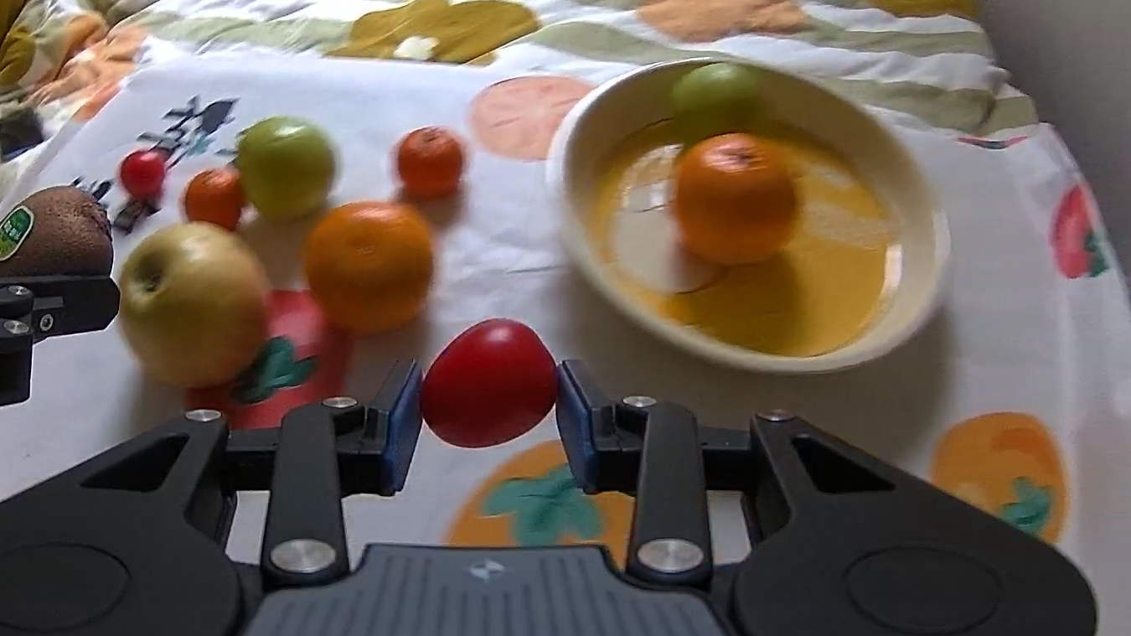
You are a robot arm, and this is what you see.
Quick one: is the large orange at 371,254 under 3 in wide? Yes or no?
yes
I'd like to know the width of the red cherry tomato at 487,386.
I'd put it at 1.2 in.
Work out how far the large orange at 371,254 is from the camera's viewpoint.
Somewhere near 9.8 in.
